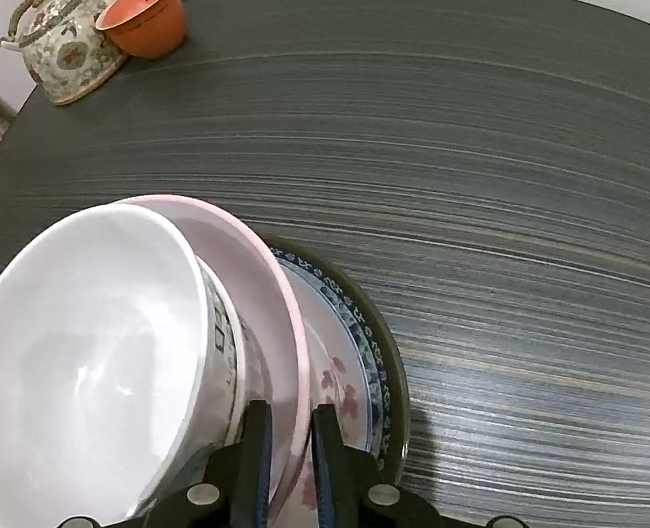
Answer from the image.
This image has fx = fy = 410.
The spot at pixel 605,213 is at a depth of 21.4 cm.
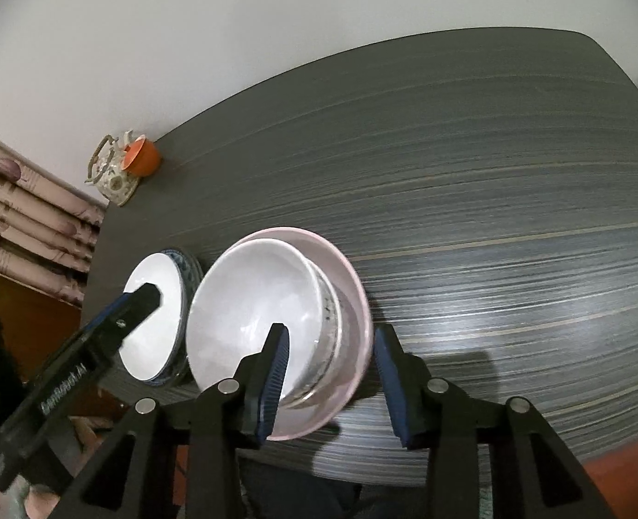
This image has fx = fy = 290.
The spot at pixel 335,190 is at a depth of 30.4 cm.
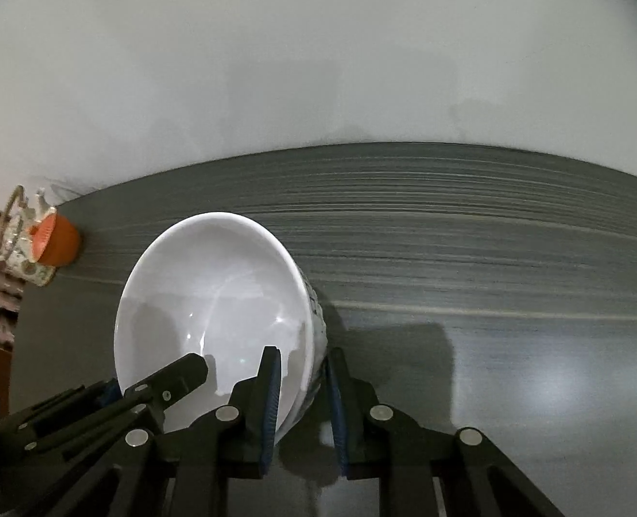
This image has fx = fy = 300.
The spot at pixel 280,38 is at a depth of 15.9 cm.
